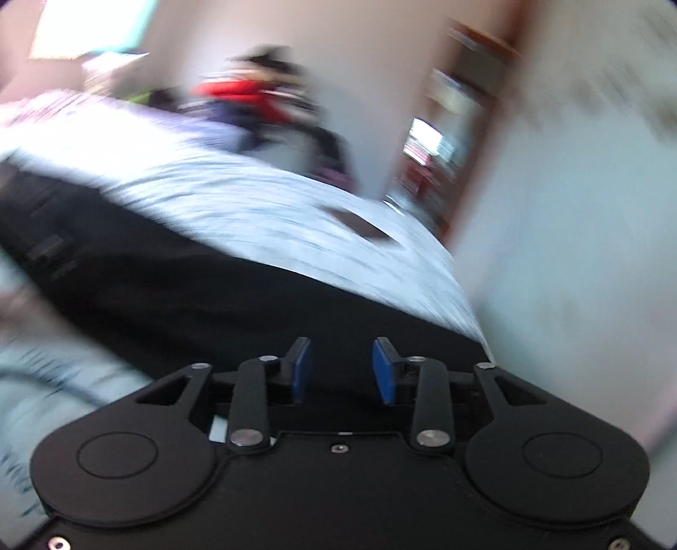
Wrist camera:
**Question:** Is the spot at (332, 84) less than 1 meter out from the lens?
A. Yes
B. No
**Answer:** B

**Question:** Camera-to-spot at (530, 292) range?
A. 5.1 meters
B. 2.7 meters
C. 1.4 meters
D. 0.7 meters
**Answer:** D

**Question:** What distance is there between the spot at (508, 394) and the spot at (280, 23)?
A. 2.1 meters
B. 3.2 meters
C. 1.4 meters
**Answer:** B

